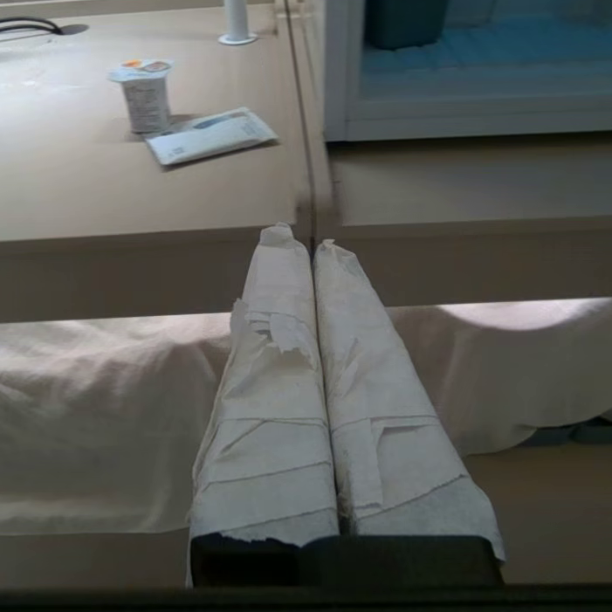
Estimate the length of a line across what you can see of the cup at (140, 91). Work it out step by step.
Actual size ≈ 7.7 cm
Opposite edges: (140, 60), (140, 134)
Size in the image = 134 - 60 = 74 px
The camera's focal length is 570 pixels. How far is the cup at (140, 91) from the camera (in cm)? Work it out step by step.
Depth = focal length · actual size / size in the image = 570 · 7.7 / 74 = 59.3 cm
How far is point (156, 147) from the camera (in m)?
0.58
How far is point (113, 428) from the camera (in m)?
0.80
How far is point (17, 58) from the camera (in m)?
0.84
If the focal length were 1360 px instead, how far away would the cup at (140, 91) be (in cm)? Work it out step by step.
Depth = focal length · actual size / size in the image = 1360 · 7.7 / 74 = 141.5 cm
